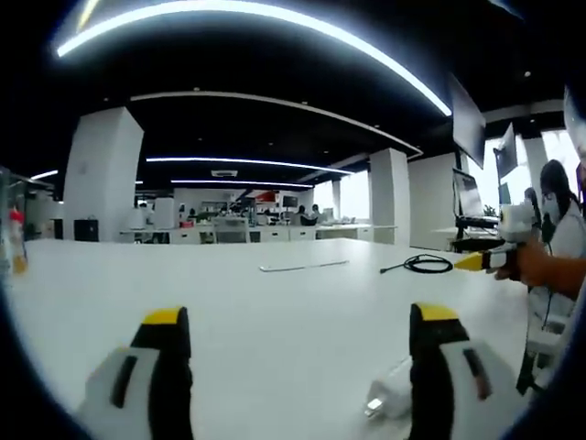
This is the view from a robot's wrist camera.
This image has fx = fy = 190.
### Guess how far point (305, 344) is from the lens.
19.6 centimetres from the camera.

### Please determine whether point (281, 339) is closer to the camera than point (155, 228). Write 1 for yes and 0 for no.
1

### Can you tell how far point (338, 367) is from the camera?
Point (338, 367) sits about 15.0 centimetres away.

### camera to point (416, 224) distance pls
I'd estimate 475.8 centimetres.

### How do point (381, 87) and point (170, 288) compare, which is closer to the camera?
Point (170, 288) is the nearer one.

